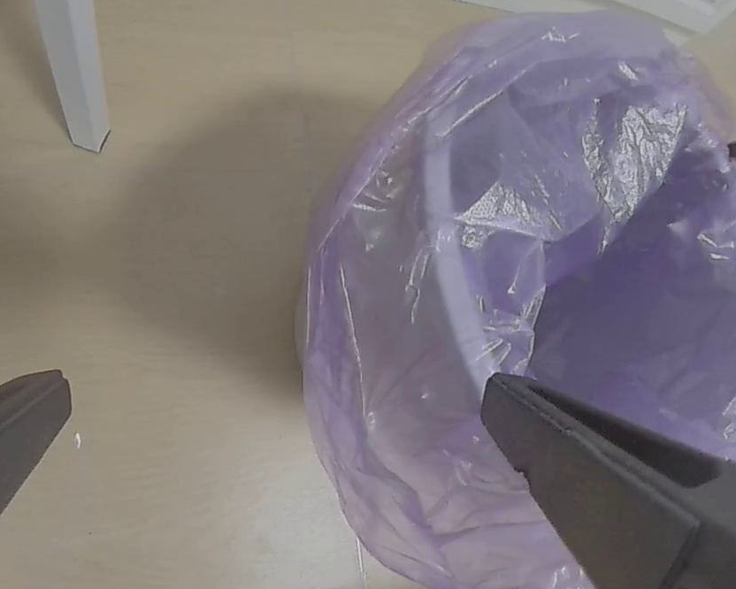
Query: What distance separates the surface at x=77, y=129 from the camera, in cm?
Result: Estimated at 28.3 cm.
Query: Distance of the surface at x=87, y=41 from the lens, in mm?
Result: I'd estimate 206 mm.
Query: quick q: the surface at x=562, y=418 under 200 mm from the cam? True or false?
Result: true
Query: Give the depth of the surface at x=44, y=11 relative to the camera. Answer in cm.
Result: The surface at x=44, y=11 sits about 16.7 cm away.
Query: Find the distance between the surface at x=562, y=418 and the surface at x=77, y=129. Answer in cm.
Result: ~35.0 cm
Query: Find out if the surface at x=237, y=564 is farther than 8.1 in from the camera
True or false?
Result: true
